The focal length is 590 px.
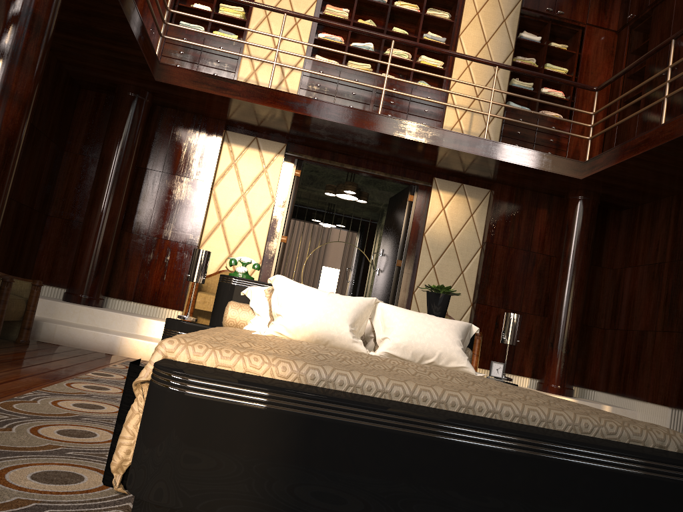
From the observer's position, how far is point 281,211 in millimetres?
5806

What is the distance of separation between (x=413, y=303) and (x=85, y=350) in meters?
2.98

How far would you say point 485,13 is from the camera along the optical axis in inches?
242

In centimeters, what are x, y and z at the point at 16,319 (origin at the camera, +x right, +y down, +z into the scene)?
(-208, 41, 378)

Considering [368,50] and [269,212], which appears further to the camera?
[368,50]

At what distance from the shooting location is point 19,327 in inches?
153

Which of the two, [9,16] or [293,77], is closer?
[9,16]

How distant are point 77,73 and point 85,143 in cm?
64

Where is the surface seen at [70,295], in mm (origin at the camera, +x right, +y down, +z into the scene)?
(-2248, 329, 4905)

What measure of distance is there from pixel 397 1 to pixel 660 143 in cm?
322

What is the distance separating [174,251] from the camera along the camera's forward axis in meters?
5.42

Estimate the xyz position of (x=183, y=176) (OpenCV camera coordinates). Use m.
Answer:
(-1.47, -0.74, 5.49)

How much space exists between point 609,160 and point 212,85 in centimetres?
336

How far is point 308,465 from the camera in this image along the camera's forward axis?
1.22 metres

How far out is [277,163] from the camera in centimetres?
572

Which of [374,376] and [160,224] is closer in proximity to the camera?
[374,376]

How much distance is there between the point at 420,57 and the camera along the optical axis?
621cm

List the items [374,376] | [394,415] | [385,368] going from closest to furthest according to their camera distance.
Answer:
[394,415] → [374,376] → [385,368]

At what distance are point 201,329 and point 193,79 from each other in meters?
2.69

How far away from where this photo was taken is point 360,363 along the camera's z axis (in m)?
1.78

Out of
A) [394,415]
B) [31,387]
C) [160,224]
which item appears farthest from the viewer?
[160,224]

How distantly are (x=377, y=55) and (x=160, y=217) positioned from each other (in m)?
2.76

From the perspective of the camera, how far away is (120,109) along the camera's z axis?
201 inches
